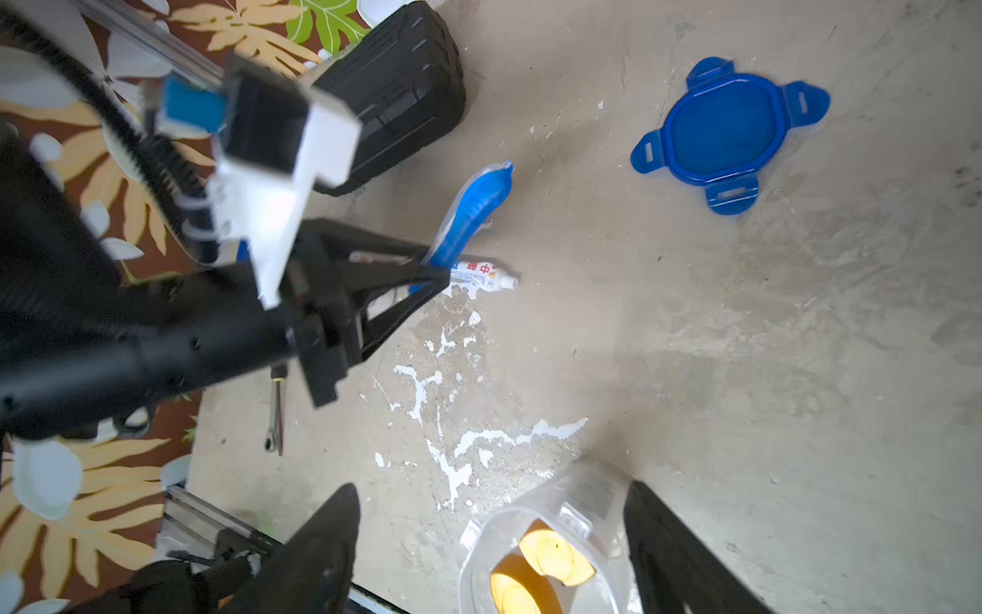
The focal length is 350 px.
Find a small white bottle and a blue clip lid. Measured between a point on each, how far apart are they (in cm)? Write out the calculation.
Small white bottle: at (478, 273), depth ≈ 35.8 cm
Blue clip lid: at (731, 120), depth ≈ 27.3 cm
Difference across the image ≈ 22.9 cm
Depth difference = 35.8 - 27.3 = 8.5 cm
Straight-line distance = √(difference across the image² + depth difference²) = √(22.9² + 8.5²) = 24.4 cm
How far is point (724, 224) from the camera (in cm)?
26.9
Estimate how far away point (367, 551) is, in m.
0.387
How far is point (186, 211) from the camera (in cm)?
13.9
